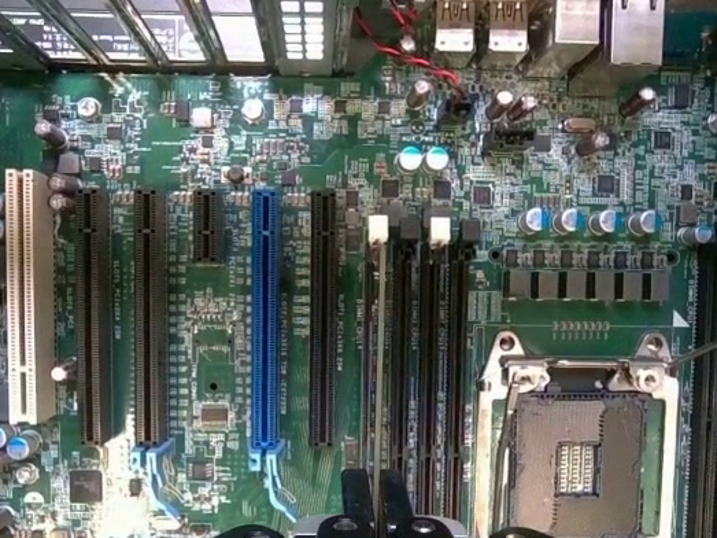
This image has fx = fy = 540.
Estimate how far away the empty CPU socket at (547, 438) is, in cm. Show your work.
True size ≈ 7.6 cm
Opposite edges: (476, 437), (676, 441)
Apparent size = sqrt((676 - 476)^2 + (441 - 437)^2) = 200 px
Depth = focal length * true size / apparent size = 540 * 7.6 / 200 = 20.5 cm
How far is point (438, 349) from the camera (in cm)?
19.6
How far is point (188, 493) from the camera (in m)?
0.20
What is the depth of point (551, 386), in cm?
19.7
